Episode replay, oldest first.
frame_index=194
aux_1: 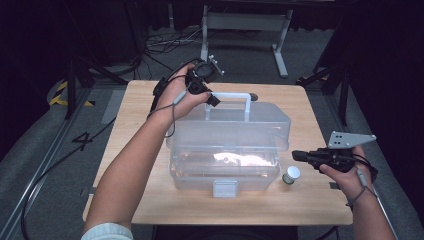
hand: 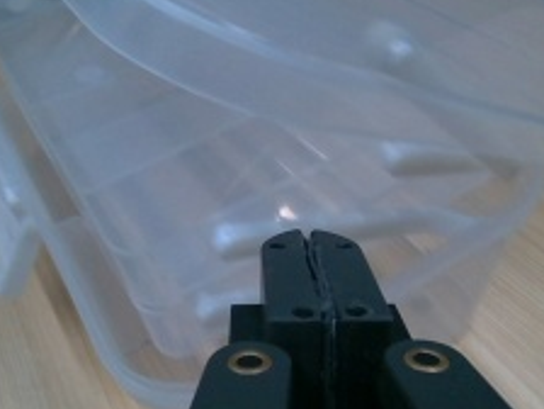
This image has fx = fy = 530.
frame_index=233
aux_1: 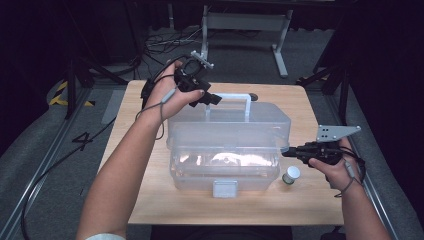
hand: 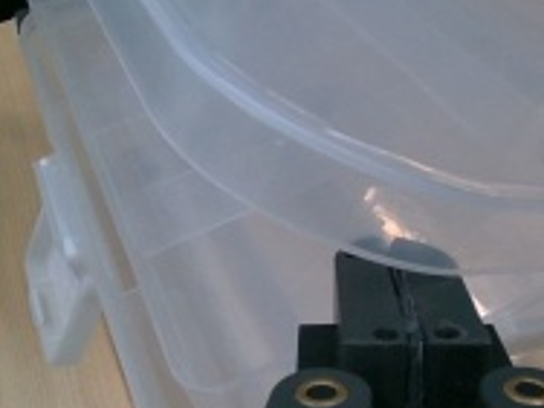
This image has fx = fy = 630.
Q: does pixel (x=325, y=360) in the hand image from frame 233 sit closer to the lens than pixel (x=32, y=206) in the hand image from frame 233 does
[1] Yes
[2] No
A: 1
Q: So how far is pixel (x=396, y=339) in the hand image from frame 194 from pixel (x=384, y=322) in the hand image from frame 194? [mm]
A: 6 mm
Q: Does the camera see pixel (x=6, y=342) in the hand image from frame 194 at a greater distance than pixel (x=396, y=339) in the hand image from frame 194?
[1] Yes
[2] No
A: 1
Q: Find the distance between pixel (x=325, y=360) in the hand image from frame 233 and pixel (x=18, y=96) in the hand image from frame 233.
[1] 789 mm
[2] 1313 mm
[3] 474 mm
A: 3
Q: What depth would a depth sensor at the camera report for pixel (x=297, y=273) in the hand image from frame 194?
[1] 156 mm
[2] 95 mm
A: 2
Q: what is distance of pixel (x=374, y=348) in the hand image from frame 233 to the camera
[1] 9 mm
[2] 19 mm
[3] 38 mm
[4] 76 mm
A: 4
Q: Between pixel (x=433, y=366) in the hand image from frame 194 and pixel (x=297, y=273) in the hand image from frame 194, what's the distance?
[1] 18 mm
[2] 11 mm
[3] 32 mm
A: 3
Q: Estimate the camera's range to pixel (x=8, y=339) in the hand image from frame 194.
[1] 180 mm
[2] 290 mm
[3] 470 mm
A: 2
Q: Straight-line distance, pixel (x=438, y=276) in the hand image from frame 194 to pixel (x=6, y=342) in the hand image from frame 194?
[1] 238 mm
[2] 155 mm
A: 1
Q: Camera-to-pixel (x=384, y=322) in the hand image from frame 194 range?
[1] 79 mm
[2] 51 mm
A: 1
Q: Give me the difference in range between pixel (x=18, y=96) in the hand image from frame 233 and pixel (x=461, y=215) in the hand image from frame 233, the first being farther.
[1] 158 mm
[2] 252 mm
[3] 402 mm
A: 3
